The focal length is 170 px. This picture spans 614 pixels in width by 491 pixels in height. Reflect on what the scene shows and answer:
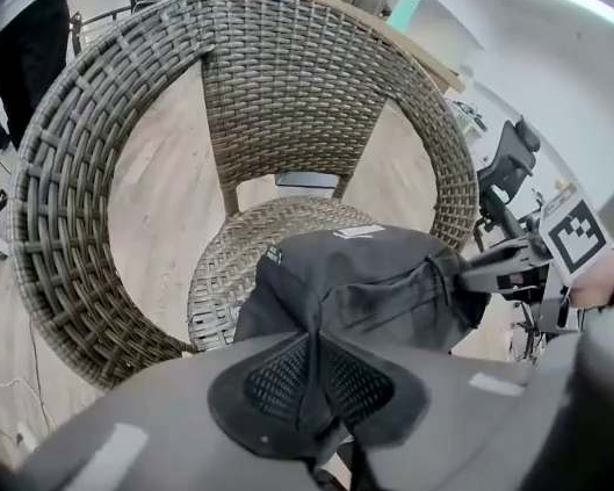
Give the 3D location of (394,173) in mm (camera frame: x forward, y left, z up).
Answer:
(1292, -714, 598)

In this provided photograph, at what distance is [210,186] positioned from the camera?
0.73 meters

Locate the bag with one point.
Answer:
(353, 289)

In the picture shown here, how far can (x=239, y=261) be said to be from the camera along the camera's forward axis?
9.99 inches

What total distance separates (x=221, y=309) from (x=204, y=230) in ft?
1.79

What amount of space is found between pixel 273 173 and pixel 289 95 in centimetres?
12.3

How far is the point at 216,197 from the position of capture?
72.0 cm

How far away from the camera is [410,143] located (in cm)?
183.0

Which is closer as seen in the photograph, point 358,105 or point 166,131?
point 358,105

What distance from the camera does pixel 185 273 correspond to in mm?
565

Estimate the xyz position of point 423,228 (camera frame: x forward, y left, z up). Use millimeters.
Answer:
(1091, -815, 124)

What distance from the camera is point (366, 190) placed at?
3.497 ft

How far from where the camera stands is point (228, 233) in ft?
0.88

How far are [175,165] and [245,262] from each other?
2.823ft

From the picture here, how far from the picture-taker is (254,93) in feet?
0.56

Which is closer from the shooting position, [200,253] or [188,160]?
[200,253]

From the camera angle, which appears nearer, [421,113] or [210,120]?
[210,120]

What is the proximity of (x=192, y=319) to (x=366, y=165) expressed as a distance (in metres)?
1.37
